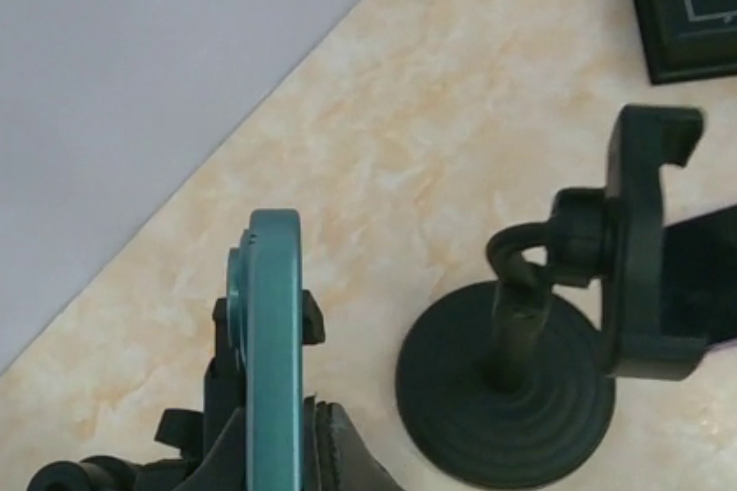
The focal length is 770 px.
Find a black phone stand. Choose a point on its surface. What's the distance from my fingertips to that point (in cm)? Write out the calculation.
Where the fingertips would meet: at (291, 422), depth ≈ 14.9 cm
Black phone stand: at (506, 394), depth ≈ 38.7 cm
Ahead = object depth − fingertip depth = 38.7 − 14.9 = 23.8 cm
Right of the fingertips ≈ 10.9 cm
Down from the fingertips ≈ 1.7 cm
Straight-line distance = √(ahead² + right² + down²) = √(23.8² + 10.9² + 1.7²) = 26.2 cm
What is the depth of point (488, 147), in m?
0.454
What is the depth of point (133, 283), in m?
0.474
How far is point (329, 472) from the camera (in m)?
0.108
